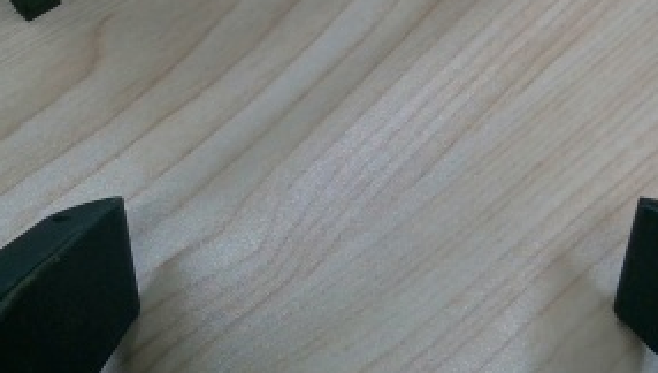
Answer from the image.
Query: Which of the spot at pixel column 410, row 12 and the spot at pixel column 387, row 171 is the camera farther from?
Result: The spot at pixel column 410, row 12.
Query: Taking 7 inches as the threshold, is the spot at pixel column 479, row 307 beyond it from the camera?
Result: No.
Query: Estimate the real-world distance between the spot at pixel column 410, row 12 and the spot at pixel column 387, row 171.
Result: Roughly 2.1 inches.
Query: Is the spot at pixel column 371, row 81 farther from the camera than the spot at pixel column 100, row 341, or is it the other way around?
Result: The spot at pixel column 371, row 81.
Query: What's the distance from my viewpoint to the spot at pixel column 116, row 24?
Result: Roughly 5.6 inches.
Query: In three-dimensional space, how far apart are the spot at pixel column 371, row 81 and the spot at pixel column 479, row 307?
Result: Roughly 2.5 inches.
